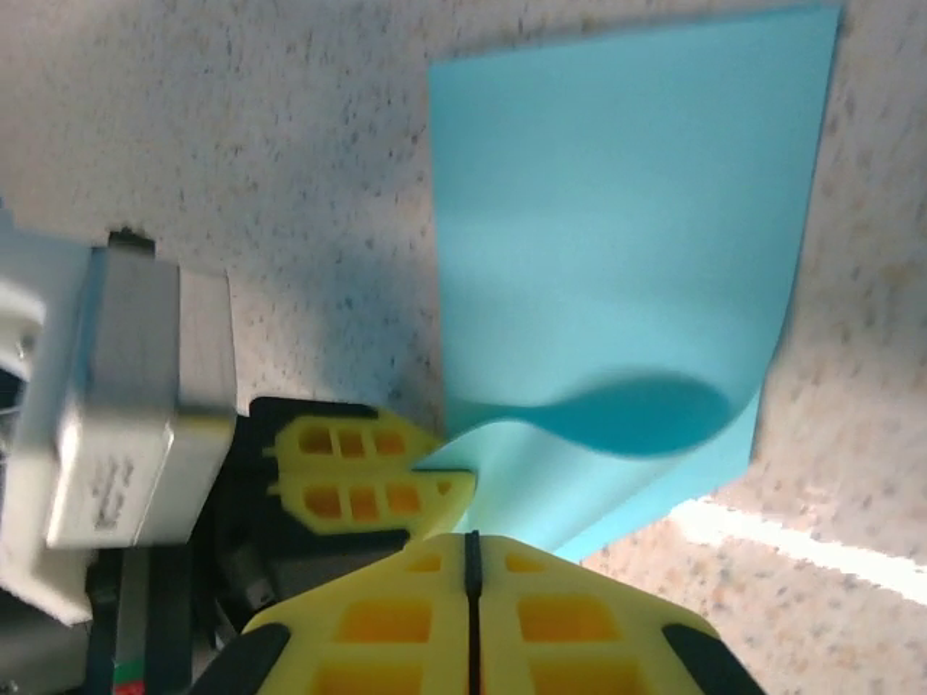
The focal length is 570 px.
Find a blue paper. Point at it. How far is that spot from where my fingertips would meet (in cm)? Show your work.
Where the fingertips would meet: pixel (474, 563), depth ≈ 9.3 cm
Blue paper: pixel (623, 177), depth ≈ 13.2 cm
Forward = object depth - fingertip depth = 13.2 - 9.3 = 3.9 cm
Right of the fingertips ≈ 3.6 cm
Down from the fingertips ≈ -7.6 cm
Distance = sqrt(forward^2 + right^2 + down^2) = sqrt(3.9^2 + 3.6^2 + (-7.6)^2) = 9.3 cm
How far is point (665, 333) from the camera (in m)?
0.134
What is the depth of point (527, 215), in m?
0.152
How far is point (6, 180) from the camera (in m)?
0.506
